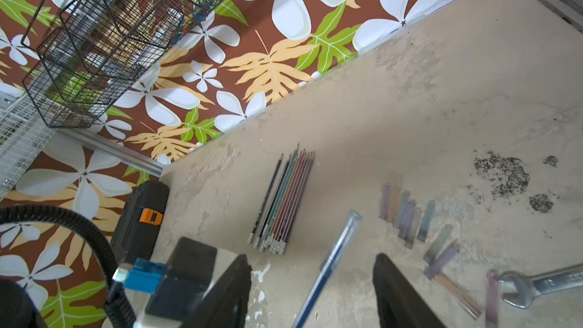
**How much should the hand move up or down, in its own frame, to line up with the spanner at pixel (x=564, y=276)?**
Move 11.4 cm down.

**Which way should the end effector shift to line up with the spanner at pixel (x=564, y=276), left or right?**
That's right.

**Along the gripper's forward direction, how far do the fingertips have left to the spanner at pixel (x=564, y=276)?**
About 7.4 cm, forward only.

